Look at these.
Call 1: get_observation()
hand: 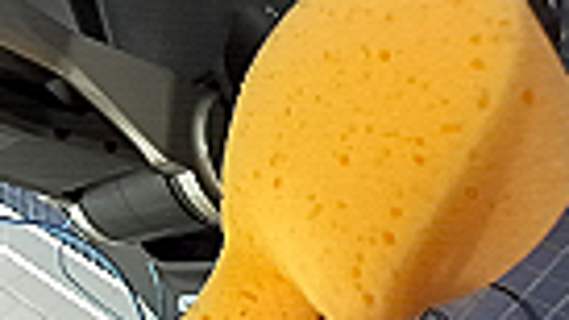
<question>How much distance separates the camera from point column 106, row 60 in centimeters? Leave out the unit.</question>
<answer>25.1</answer>
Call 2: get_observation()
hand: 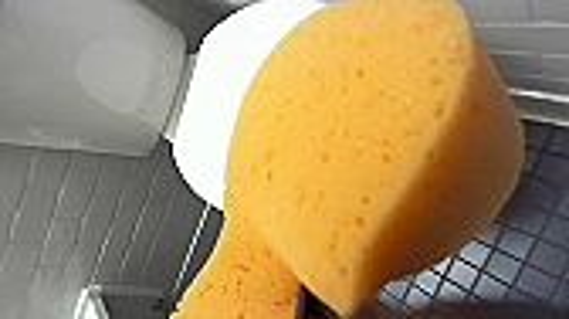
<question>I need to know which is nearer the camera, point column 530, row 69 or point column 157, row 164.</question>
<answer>point column 530, row 69</answer>
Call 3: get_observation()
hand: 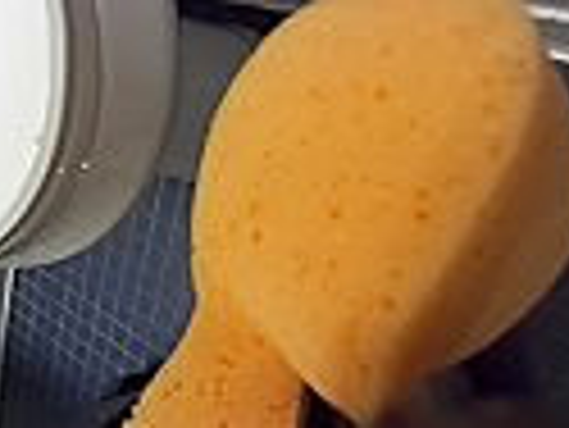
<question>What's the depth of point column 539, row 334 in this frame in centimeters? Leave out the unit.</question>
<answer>51.3</answer>
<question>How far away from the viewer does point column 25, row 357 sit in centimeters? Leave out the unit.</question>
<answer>103.0</answer>
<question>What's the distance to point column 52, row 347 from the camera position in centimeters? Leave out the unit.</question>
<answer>97.8</answer>
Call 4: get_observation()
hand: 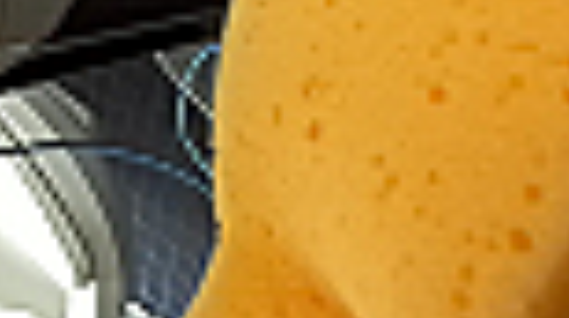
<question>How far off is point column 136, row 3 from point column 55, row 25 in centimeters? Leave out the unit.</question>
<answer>3.8</answer>
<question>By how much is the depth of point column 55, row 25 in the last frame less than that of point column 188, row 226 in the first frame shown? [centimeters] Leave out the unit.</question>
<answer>8.8</answer>
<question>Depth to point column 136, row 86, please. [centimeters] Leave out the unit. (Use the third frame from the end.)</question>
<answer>65.6</answer>
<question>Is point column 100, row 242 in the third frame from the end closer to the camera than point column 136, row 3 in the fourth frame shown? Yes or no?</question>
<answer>no</answer>
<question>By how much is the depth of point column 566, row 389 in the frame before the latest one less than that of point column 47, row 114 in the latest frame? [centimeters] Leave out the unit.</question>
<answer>16.3</answer>
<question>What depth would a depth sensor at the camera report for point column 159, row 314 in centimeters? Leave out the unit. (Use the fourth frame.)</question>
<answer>128.7</answer>
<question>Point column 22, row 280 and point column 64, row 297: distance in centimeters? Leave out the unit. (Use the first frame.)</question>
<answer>12.6</answer>
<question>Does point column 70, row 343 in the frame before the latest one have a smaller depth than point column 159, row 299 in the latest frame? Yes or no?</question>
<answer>yes</answer>
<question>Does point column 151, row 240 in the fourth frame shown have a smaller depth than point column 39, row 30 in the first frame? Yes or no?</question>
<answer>no</answer>
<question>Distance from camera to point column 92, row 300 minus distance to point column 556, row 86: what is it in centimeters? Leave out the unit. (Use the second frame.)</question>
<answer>42.2</answer>
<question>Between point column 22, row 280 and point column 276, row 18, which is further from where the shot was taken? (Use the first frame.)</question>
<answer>point column 22, row 280</answer>
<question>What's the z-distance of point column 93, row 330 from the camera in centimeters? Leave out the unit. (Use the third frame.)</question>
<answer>90.2</answer>
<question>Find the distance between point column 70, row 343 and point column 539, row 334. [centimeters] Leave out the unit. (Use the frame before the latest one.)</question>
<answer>96.3</answer>
